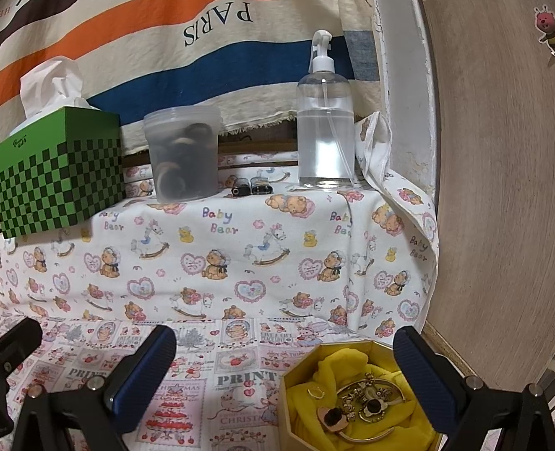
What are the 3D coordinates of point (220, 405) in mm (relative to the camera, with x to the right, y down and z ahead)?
(-47, 140, 162)

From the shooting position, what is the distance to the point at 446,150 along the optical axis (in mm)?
236

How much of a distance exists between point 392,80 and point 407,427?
0.430m

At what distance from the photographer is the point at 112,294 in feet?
0.858

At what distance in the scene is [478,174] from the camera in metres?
0.191

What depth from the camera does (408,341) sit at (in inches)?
3.33

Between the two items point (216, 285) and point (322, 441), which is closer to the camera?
point (322, 441)

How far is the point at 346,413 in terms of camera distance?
0.141 meters

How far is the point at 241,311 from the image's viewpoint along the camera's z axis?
29.1cm

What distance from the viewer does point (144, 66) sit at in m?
0.273

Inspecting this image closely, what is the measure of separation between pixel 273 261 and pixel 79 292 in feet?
0.858

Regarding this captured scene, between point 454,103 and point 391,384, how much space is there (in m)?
0.285

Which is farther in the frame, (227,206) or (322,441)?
(227,206)

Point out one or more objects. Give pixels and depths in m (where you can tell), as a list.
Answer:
- green checkered tissue box (61, 171)
- spray bottle (325, 117): 0.277 m
- wooden panel (510, 180)

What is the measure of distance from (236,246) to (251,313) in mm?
89

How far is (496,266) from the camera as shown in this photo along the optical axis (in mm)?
169

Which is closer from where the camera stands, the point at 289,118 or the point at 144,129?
the point at 144,129

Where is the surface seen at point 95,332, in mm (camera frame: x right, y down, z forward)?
(-235, 128, 246)
